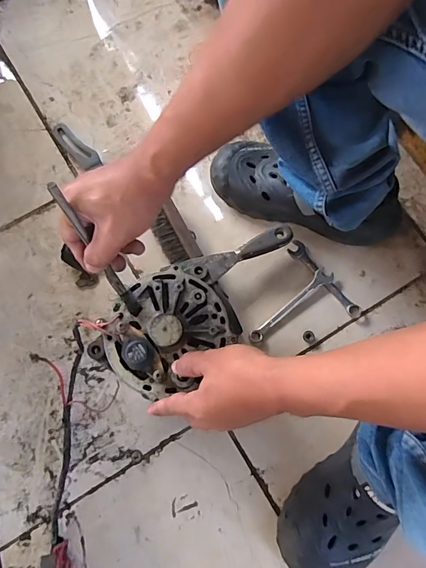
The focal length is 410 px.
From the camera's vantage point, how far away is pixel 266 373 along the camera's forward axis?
323 millimetres

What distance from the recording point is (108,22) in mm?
729

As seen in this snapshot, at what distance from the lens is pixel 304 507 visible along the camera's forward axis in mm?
497

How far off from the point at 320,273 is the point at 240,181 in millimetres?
181

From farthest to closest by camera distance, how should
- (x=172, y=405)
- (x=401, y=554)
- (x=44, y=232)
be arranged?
1. (x=44, y=232)
2. (x=401, y=554)
3. (x=172, y=405)

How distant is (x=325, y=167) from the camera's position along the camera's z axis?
0.453 meters

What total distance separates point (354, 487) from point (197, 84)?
17.98 inches

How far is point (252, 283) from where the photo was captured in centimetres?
61.1

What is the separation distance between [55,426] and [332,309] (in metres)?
0.425

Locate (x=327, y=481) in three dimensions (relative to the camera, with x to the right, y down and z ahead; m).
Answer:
(0.141, 0.243, 0.501)

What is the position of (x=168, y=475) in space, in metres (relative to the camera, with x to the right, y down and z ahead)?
(-0.060, 0.258, 0.549)

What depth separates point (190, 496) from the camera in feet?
1.776

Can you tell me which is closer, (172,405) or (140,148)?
(140,148)

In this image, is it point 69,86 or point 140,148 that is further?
point 69,86

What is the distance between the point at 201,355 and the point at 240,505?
0.282 meters

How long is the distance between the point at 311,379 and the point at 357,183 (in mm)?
283

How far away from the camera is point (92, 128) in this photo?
26.87 inches

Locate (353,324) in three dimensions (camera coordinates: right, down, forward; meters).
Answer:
(0.207, 0.059, 0.598)

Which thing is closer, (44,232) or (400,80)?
(400,80)

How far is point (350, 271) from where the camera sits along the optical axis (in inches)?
24.29

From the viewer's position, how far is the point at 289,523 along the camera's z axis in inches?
19.71

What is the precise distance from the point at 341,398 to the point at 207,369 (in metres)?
0.126

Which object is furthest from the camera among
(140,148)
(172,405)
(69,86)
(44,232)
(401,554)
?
(69,86)
